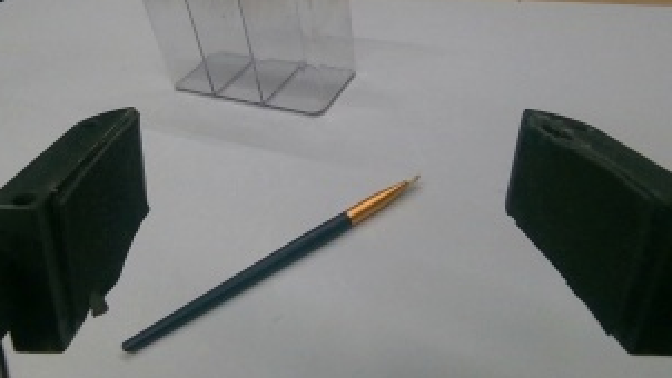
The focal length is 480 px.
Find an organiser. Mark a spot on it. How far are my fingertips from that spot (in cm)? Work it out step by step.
Where the fingertips would meet: at (326, 161), depth ≈ 11.2 cm
Organiser: at (277, 38), depth ≈ 28.0 cm
Ahead = object depth - fingertip depth = 28.0 - 11.2 = 16.8 cm
Right of the fingertips ≈ -1.5 cm
Down from the fingertips ≈ -5.9 cm
Distance = sqrt(ahead^2 + right^2 + down^2) = sqrt(16.8^2 + (-1.5)^2 + (-5.9)^2) = 17.9 cm
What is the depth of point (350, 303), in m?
0.20
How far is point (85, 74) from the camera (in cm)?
41.0
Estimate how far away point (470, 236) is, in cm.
21.3
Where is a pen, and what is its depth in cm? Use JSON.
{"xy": [370, 207], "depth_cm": 22.7}
